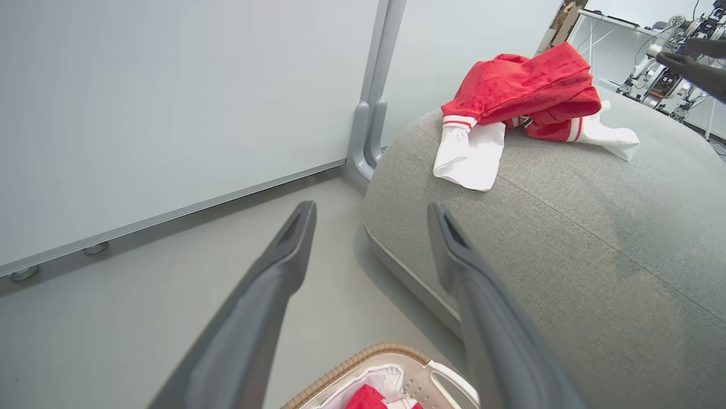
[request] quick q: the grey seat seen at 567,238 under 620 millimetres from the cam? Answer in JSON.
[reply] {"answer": true}
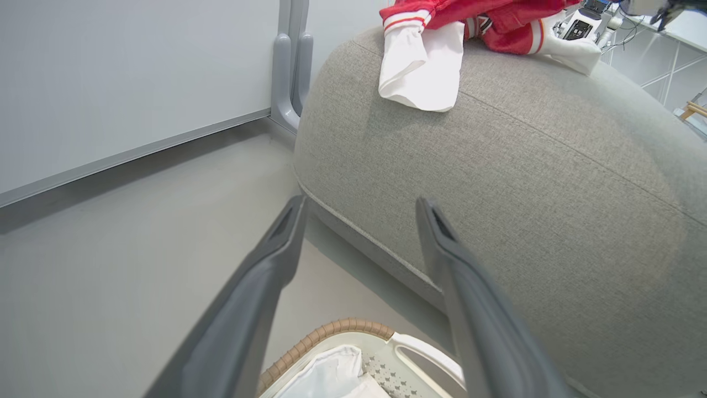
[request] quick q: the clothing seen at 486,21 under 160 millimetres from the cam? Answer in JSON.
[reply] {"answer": false}
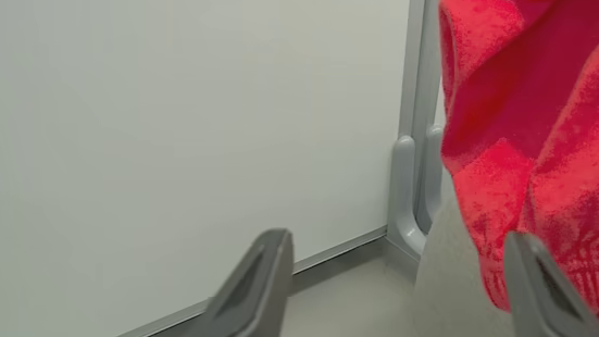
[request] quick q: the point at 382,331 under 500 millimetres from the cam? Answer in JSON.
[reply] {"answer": false}
